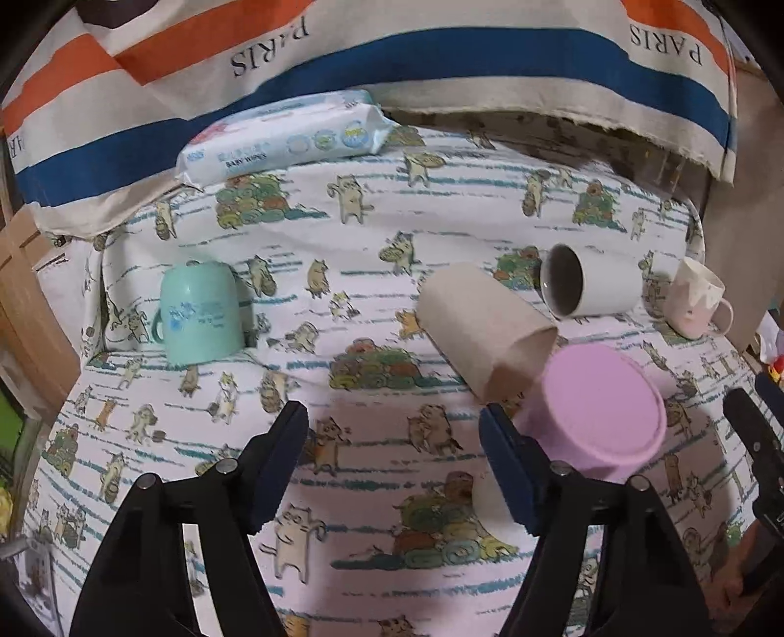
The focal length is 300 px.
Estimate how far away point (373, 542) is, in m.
0.144
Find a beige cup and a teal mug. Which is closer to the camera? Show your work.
Beige cup: at (494, 337), depth ≈ 18.6 cm
Teal mug: at (197, 312), depth ≈ 22.9 cm
Depths: 18.6 < 22.9
Answer: beige cup
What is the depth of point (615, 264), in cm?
25.5
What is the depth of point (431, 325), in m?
0.258
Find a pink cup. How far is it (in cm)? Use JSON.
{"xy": [592, 410], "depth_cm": 9.1}
